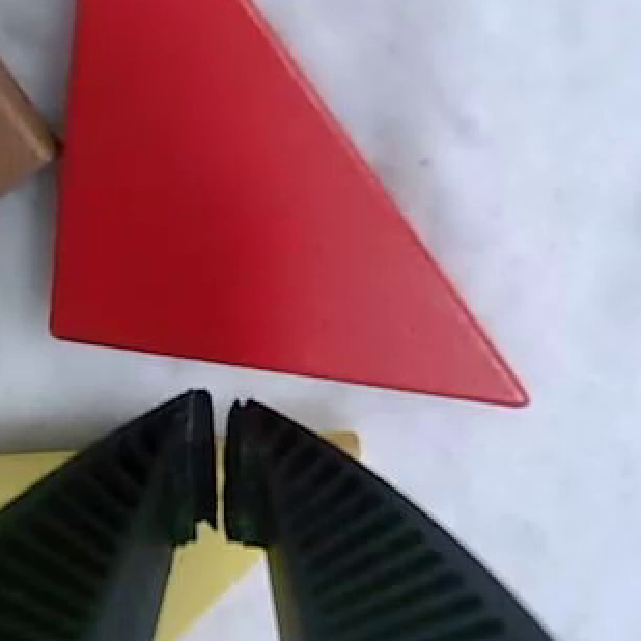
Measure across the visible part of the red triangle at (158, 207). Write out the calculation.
True size ≈ 4.2 cm
Opposite edges: (54, 282), (318, 95)
Apparent size = √((318 − 54)² + (282 − 95)²) = 324 px
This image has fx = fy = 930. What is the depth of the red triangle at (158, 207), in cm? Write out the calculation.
Distance from the camera = focal length × true size ÷ apparent size = 930 × 4.2 ÷ 324 = 12.1 cm
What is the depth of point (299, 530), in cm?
10.1
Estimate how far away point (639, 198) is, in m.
0.123
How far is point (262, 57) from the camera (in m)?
0.112
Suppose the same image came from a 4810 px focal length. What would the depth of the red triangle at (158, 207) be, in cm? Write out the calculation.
Distance from the camera = focal length × true size ÷ apparent size = 4810 × 4.2 ÷ 324 = 62.4 cm
